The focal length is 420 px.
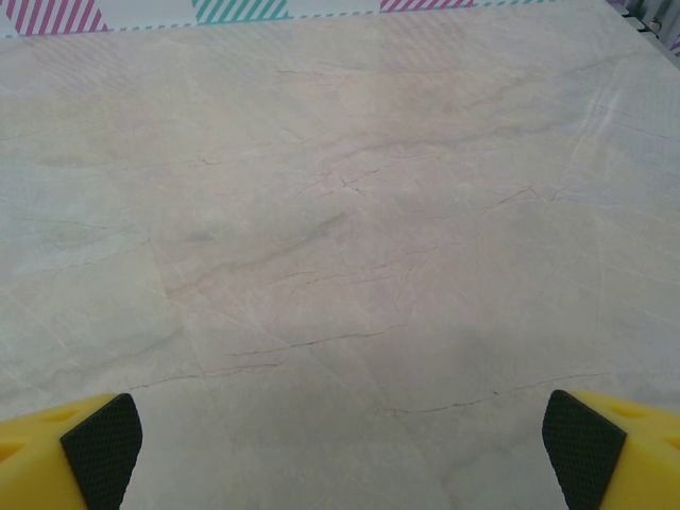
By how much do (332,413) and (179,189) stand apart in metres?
0.152

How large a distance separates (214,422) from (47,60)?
1.126 feet

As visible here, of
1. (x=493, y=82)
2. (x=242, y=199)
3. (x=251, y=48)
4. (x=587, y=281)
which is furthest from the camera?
(x=251, y=48)

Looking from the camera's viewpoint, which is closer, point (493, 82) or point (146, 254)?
point (146, 254)

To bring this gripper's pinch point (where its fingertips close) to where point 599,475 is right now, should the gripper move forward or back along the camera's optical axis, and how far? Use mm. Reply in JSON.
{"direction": "back", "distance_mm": 18}

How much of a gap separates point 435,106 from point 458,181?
0.072 m

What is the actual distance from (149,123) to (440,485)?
267 mm

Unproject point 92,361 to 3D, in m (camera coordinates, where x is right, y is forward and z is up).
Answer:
(-0.101, 0.173, -0.044)

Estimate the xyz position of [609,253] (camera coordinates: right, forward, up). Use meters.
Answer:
(0.129, 0.195, 0.002)

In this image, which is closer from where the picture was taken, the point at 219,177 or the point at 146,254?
the point at 146,254

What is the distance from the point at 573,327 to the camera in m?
0.172

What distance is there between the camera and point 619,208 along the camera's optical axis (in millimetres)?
212

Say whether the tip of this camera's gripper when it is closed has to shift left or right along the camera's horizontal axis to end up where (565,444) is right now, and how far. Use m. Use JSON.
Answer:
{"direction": "right", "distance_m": 0.046}

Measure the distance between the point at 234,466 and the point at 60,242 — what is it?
0.496 feet

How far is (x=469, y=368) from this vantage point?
164mm

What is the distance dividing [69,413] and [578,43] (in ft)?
1.274

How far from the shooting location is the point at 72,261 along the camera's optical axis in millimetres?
206

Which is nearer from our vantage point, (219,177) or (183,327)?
(183,327)

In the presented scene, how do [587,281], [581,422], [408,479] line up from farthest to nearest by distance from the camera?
[587,281] → [408,479] → [581,422]

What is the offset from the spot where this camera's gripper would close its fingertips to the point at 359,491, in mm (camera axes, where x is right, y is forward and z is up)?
(7, 46, -44)

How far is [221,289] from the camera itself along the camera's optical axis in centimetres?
19.2

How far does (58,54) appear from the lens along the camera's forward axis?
343mm

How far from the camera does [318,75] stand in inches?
11.91

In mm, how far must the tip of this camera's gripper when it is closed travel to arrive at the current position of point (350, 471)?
64

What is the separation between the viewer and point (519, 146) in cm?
24.5

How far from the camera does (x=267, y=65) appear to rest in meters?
0.316

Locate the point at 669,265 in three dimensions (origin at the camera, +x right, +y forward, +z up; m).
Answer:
(0.153, 0.189, -0.004)
